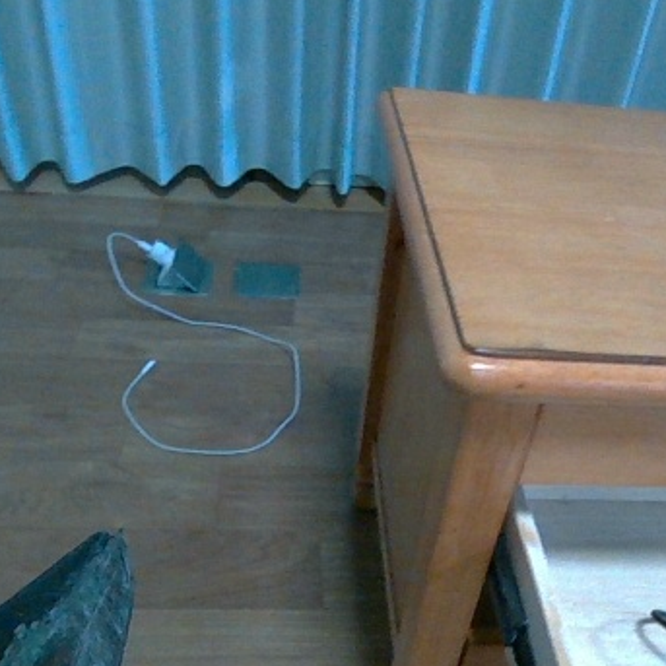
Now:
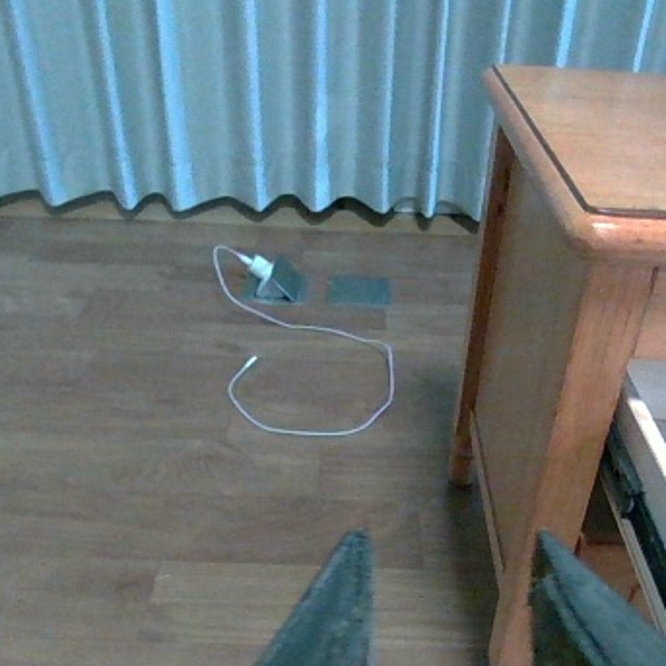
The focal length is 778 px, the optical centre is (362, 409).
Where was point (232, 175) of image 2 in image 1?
[131, 144]
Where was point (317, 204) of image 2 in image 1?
[225, 178]
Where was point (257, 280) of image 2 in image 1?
[158, 267]
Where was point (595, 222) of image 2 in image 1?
[473, 363]
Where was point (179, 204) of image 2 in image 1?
[74, 176]
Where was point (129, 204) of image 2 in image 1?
[17, 176]
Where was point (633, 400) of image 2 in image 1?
[521, 515]
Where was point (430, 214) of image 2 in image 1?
[344, 190]
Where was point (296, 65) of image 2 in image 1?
[197, 29]
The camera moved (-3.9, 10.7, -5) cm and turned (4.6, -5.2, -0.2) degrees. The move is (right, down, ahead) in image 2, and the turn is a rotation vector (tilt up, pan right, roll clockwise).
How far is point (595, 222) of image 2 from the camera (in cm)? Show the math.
Same point in image 1: (473, 363)
Lens distortion: small
Corrected for the turn = (473, 363) rotated by (-4.6, 5.2, 0.2) degrees = (546, 426)
Shift in y = 426 - 222 = 204 px
Pixels from centre = 426 - 409 = 17 px
Depth = (focal length * move down - pixels from centre * move ahead) / shift = (778 * 10.7 - 17 * (-5)) / 204 = (8324.6 - (-85)) / 204 = 8409.6 / 204 = 41.2 cm
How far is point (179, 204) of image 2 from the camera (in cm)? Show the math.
Same point in image 1: (74, 176)
Lens distortion: small
Corrected for the turn = (74, 176) rotated by (-4.6, 5.2, 0.2) degrees = (157, 247)
Shift in y = 247 - 204 = 43 px
Pixels from centre = 247 - 409 = -162 px
Depth = (focal length * move down - pixels from centre * move ahead) / shift = (778 * 10.7 - (-162) * (-5)) / 43 = (8324.6 - 810) / 43 = 7514.6 / 43 = 174.8 cm
